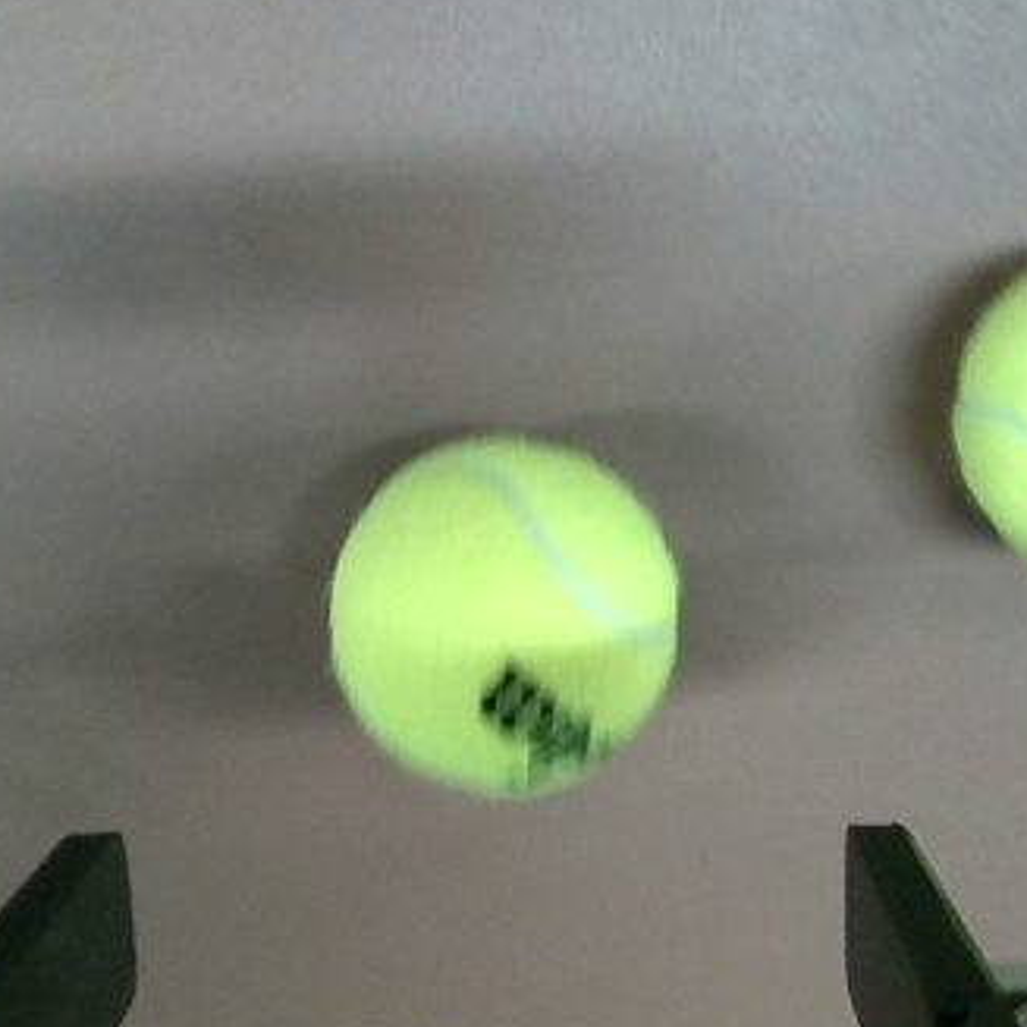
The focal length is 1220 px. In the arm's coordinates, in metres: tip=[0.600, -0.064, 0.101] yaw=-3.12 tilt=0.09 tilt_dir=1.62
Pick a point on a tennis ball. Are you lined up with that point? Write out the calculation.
Tennis ball: pixel (504, 579)
Spot straight below the gripper: (503, 698)
Offset right in the picture ≈ 0.000 m
Offset up in the picture ≈ 0.020 m
Picture right, in the arm's axes = (cos(yaw), sin(yaw)) = (cos(-3.12), sin(-3.12)) = (-1.000, -0.022)
Picture up, in the arm's axes = (-sin(yaw), cos(yaw)) = (0.022, -1.000)
Move = offset right × picture right + offset up × picture up = 0.000 × (-1.000, -0.022) + 0.020 × (0.022, -1.000) = (0.000, -0.020) m
Goal = tip + move = (0.600, -0.064) + (0.000, -0.020) = (0.600, -0.084) m
Length of the move = √(0.000² + (-0.020)²) = 0.02000 m
Lined up (within 0.02 m)? 0.02000 ≥ 0.02, so no
